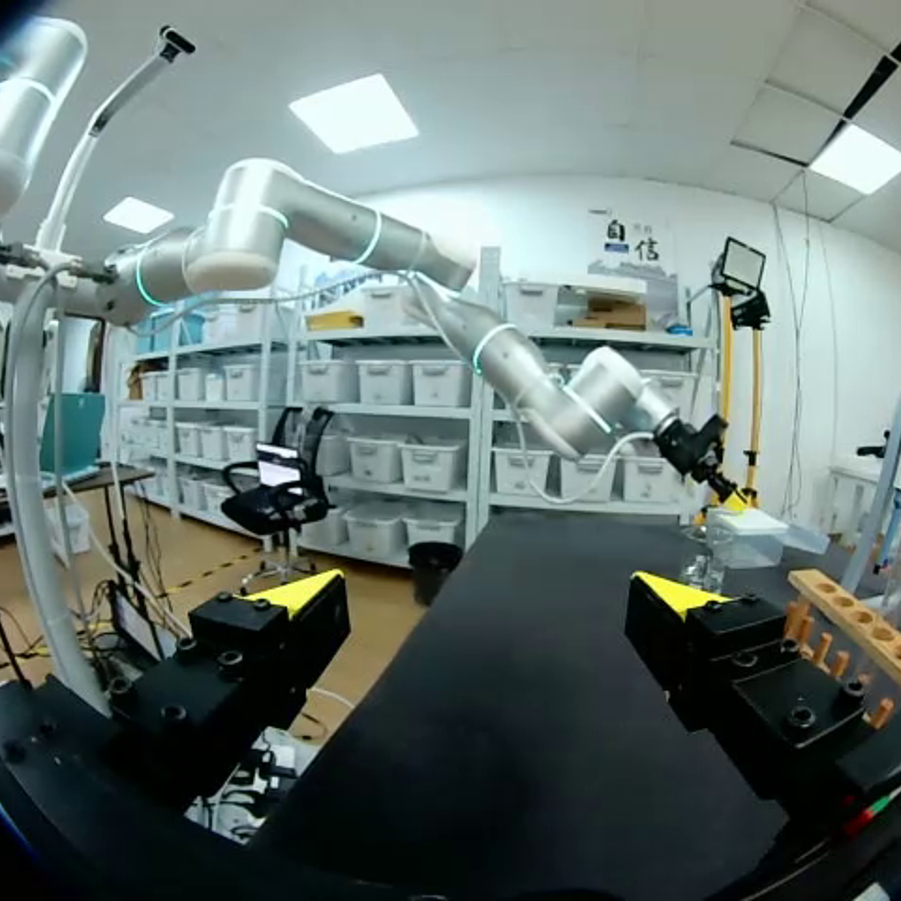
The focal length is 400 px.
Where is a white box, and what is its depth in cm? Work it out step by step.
Location: (438, 380)
Endpoints: (413, 383), (470, 383)
Size in pixels = 470 - 413 = 57 px
True size ≈ 29.3 cm
Depth = focal length * true size / size in pixels = 400 * 29.3 / 57 = 205.6 cm
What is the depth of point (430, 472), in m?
1.955
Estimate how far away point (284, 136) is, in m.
1.703
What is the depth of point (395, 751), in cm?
19.0
